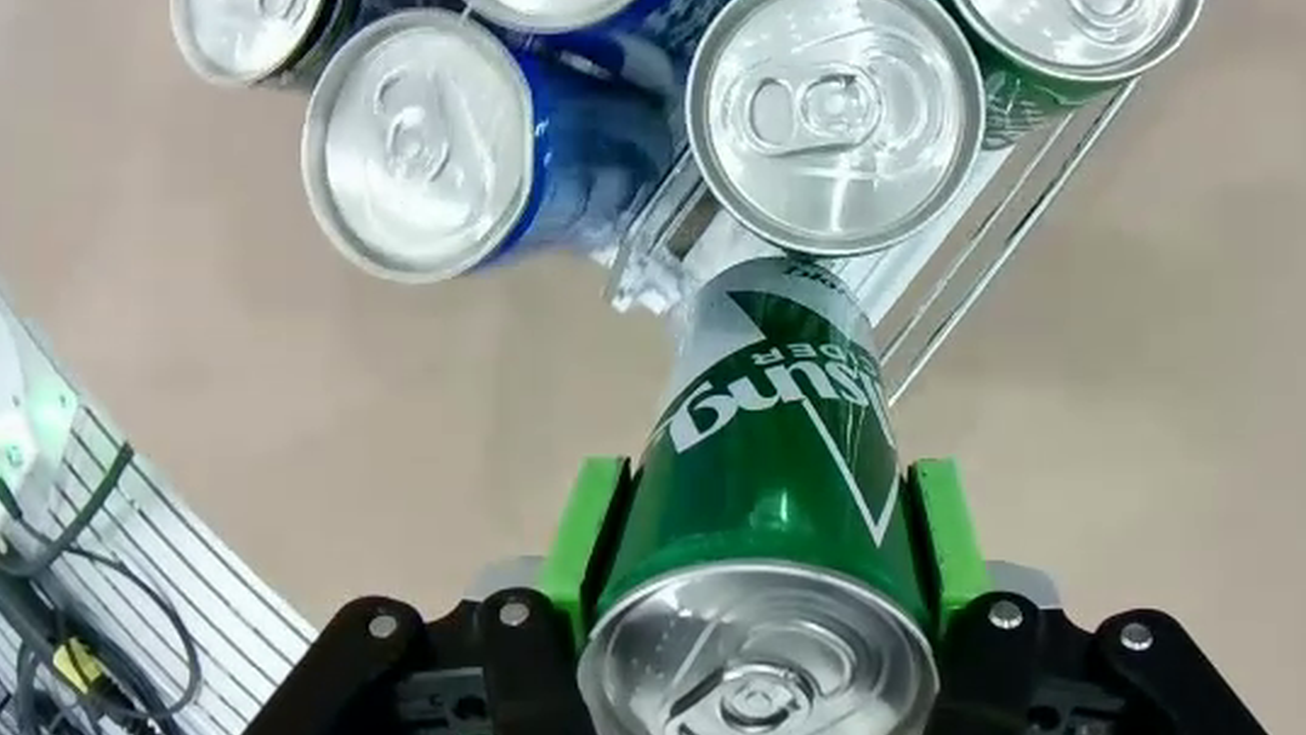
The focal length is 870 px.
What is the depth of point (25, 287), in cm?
34.1
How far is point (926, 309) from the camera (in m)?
0.293
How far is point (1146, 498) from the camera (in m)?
0.290
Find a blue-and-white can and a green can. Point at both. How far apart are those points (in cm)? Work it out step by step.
Blue-and-white can: pixel (457, 154), depth ≈ 15.8 cm
Green can: pixel (761, 651), depth ≈ 10.1 cm
Gap across the image ≈ 8.9 cm
Depth gap = 15.8 − 10.1 = 5.7 cm
Total distance = √(gap across the image² + depth gap²) = √(8.9² + 5.7²) = 10.6 cm
